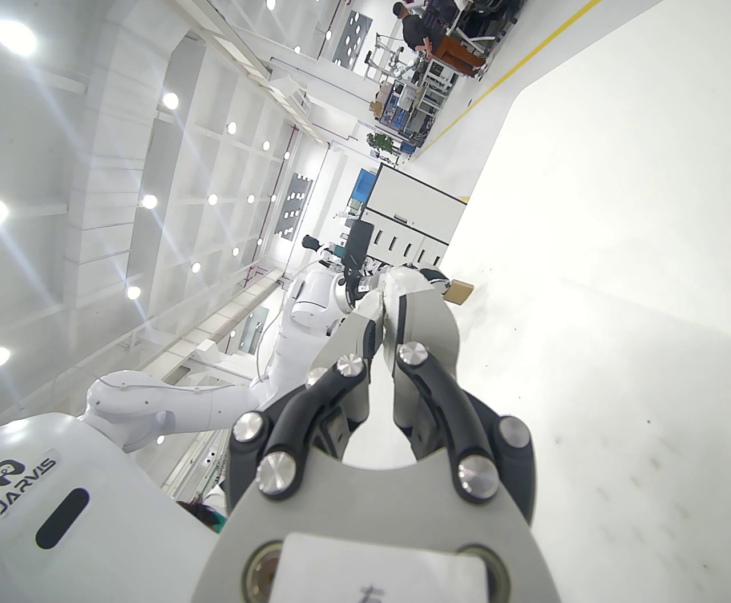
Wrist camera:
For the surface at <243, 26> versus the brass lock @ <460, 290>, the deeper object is the surface at <243, 26>.
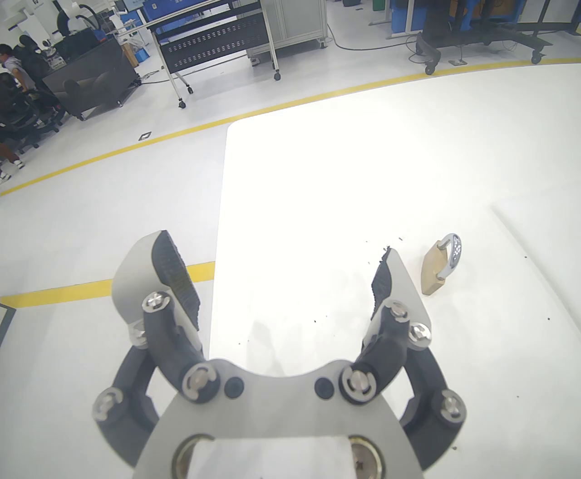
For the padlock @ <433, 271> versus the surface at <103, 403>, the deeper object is the padlock @ <433, 271>.
